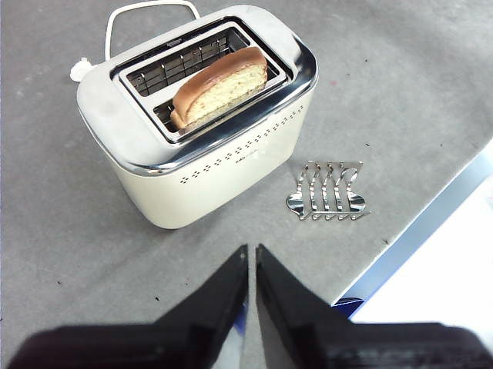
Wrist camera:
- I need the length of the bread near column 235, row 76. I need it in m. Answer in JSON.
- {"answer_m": 0.104}
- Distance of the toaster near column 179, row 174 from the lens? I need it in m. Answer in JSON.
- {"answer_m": 0.337}
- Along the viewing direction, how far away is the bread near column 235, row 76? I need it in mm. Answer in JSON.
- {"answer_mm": 323}
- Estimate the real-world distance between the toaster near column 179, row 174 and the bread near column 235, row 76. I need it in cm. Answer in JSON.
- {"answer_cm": 10.7}
